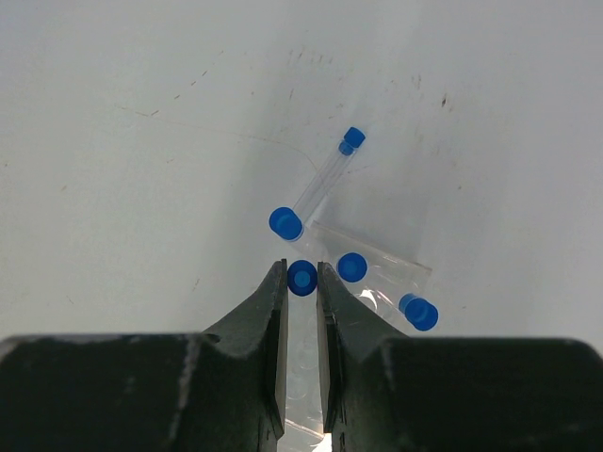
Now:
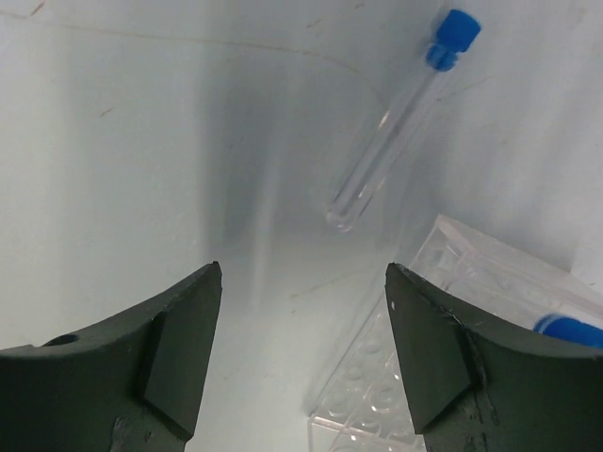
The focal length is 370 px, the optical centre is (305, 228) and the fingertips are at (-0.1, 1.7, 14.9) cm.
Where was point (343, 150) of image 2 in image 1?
[293, 193]
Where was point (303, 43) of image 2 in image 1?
[277, 138]
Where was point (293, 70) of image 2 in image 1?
[272, 150]
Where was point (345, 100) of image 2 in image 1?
[296, 167]
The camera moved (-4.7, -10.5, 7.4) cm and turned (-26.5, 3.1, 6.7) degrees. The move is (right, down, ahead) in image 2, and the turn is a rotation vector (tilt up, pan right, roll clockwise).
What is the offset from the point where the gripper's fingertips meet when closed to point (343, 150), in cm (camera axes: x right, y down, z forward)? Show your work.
Match in image 1: (293, 193)
Lens distortion: small
Corrected for the turn = (293, 193) rotated by (26.5, -3.1, -6.7) degrees = (253, 1)
Parallax in y = 1 - 150 = -149 px
Pixels from centre = 1 - 228 = -227 px
Depth = (focal length * move down - pixels from centre * move ahead) / parallax = (370 * (-10.5) - (-227) * 7.4) / (-149) = (-3885 - (-1679.8)) / (-149) = -2205.2 / (-149) = 14.8 cm
Right of the camera = (x - centre x) * depth / focal length = (343 - 305) * 14.8 / 370 = 1.5 cm
Down from the camera = (y - centre y) * depth / focal length = (150 - 228) * 14.8 / 370 = -3.1 cm
From the fingertips = (right, down, depth) - fingertips = (1.5, -3.1, 14.8) - (-0.1, 1.7, 14.9) = (1.6, -4.8, -0.1) cm
Between the fingers? no
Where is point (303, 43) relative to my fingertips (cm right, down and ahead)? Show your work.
Match in image 1: (277, 138)
Lens distortion: small
Corrected for the turn = (277, 138) rotated by (26.5, -3.1, -6.7) degrees = (221, -79)
Parallax in y = -79 - 43 = -122 px
Pixels from centre = -79 - 228 = -307 px
Depth = (focal length * move down - pixels from centre * move ahead) / parallax = (370 * (-10.5) - (-307) * 7.4) / (-122) = (-3885 - (-2271.8)) / (-122) = -1613.2 / (-122) = 13.2 cm
Right of the camera = (x - centre x) * depth / focal length = (303 - 305) * 13.2 / 370 = -0.1 cm
Down from the camera = (y - centre y) * depth / focal length = (43 - 228) * 13.2 / 370 = -6.6 cm
From the fingertips = (right, down, depth) - fingertips = (-0.1, -6.6, 13.2) - (-0.1, 1.7, 14.9) = (0.0, -8.3, -1.7) cm
Between the fingers? no
